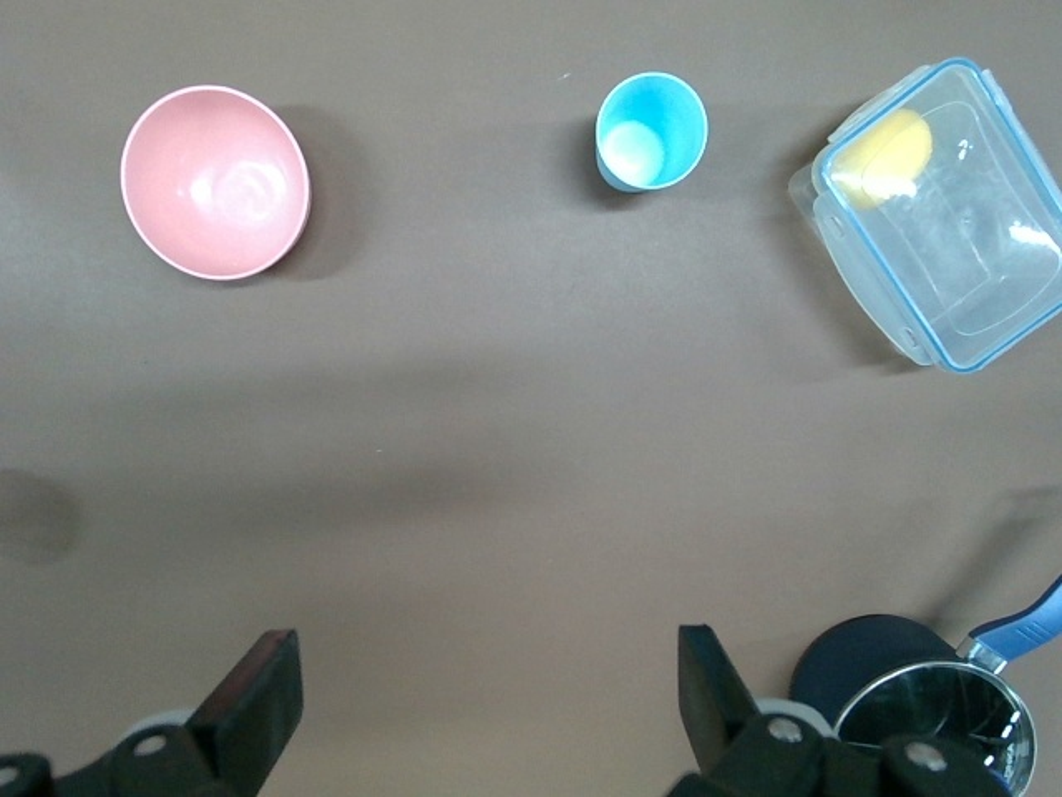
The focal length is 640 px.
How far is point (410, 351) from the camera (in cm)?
54.1
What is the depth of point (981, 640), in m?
0.51
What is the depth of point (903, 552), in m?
0.58
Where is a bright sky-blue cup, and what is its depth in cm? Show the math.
Position in the image: (651, 117)
Opposite edges: (652, 73), (652, 190)
Apparent size = 190 - 73 = 117 px
Actual size ~ 8.9 cm
Depth = focal length * actual size / apparent size = 640 * 8.9 / 117 = 48.7 cm
